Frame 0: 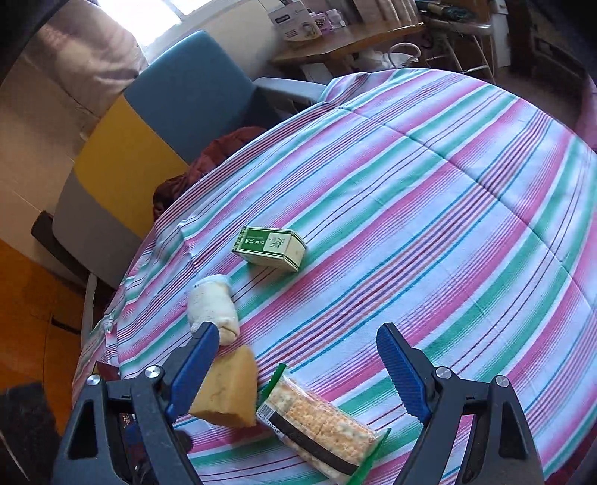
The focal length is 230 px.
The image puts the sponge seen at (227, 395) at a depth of 5.6 inches.
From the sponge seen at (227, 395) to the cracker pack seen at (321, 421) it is 2.7 inches.
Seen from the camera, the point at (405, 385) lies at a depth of 3.0 inches.
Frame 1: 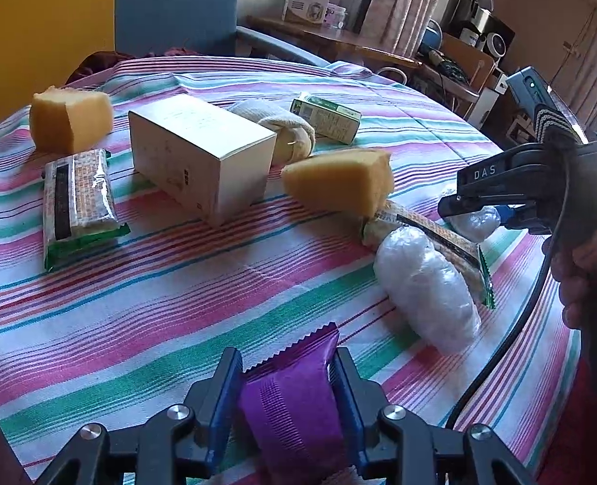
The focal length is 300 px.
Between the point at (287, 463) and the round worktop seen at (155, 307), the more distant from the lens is the round worktop seen at (155, 307).
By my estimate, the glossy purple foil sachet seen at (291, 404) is 3.7 inches from the camera.
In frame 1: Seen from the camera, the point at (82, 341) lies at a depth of 4.4 inches.
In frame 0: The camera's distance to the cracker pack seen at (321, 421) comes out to 5.2 inches.
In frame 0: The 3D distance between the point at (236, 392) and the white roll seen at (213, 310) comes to 3.3 inches.
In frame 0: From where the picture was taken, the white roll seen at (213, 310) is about 8.0 inches away.
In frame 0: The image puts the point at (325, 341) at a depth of 7.2 inches.
